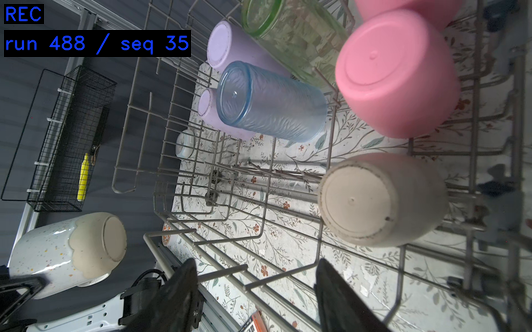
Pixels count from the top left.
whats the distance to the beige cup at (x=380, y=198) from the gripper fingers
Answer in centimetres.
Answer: 8.1 cm
